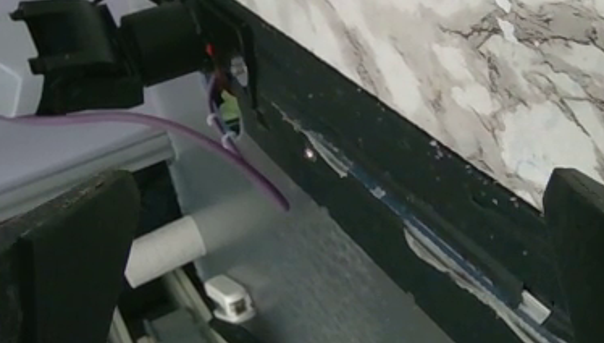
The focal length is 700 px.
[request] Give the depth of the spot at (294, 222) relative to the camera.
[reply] About 0.586 meters
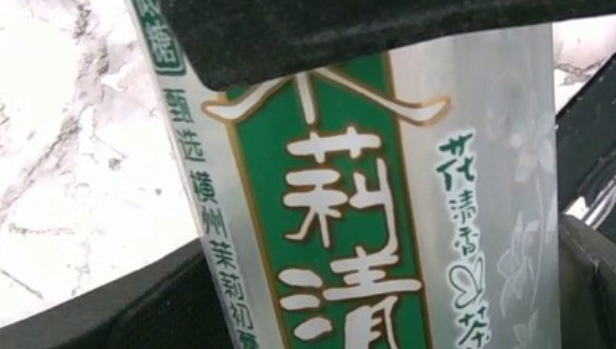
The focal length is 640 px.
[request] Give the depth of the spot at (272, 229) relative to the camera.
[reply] About 0.088 meters
